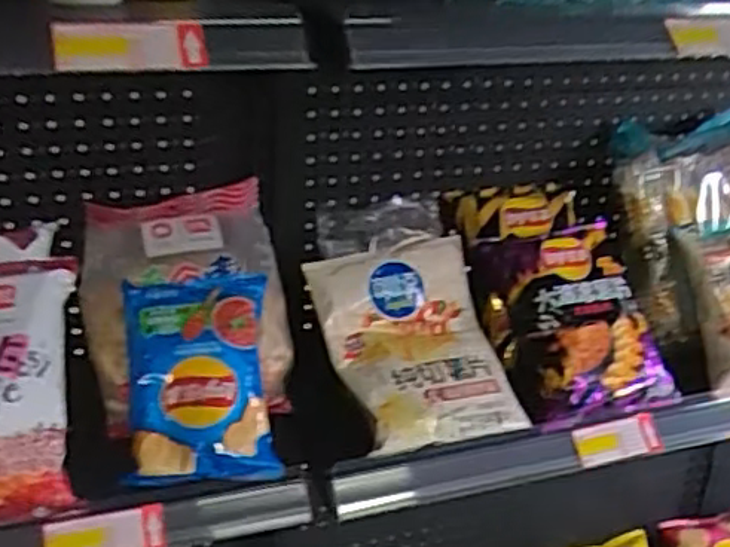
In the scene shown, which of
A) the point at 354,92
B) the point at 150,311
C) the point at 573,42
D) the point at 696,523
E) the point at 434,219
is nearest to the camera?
the point at 573,42

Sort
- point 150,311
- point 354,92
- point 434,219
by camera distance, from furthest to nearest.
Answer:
point 434,219
point 354,92
point 150,311

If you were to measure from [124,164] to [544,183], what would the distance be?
18.40 inches

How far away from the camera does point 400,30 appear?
63.0cm

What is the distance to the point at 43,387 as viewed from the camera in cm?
73.4

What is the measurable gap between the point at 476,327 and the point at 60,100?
45.7 cm

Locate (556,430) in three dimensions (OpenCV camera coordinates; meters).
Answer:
(0.187, 0.153, 0.850)

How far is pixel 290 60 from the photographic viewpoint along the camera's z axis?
586 mm

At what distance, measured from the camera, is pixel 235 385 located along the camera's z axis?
0.768 m

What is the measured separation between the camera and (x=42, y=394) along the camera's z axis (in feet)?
2.396

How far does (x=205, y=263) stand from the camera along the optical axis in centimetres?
84.6

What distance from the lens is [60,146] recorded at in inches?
31.96

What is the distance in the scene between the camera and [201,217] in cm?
85.8

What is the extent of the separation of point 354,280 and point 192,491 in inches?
10.30

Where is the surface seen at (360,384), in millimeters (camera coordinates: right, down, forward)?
(-4, 104, 825)

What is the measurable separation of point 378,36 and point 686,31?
25.1 cm

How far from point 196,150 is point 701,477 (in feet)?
3.059

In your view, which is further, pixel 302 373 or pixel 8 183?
pixel 302 373

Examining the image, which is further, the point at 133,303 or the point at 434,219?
the point at 434,219

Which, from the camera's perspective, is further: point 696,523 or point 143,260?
point 696,523

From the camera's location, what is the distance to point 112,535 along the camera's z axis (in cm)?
71.9

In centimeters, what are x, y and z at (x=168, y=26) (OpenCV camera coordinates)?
(-12.7, -16.0, 56.7)

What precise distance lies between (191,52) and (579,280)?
0.497 m
